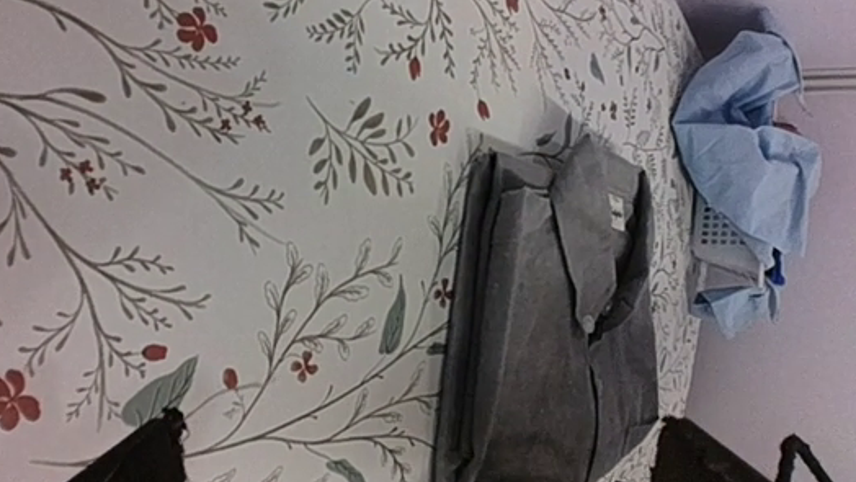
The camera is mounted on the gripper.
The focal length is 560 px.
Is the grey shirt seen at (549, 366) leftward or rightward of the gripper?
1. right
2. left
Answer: 1
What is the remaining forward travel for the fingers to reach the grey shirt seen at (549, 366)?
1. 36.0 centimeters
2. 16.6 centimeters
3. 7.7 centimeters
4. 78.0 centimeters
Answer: 2
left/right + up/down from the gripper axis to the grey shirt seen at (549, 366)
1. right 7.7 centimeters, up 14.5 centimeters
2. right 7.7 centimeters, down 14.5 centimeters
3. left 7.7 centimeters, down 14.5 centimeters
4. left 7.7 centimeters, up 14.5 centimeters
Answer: 2
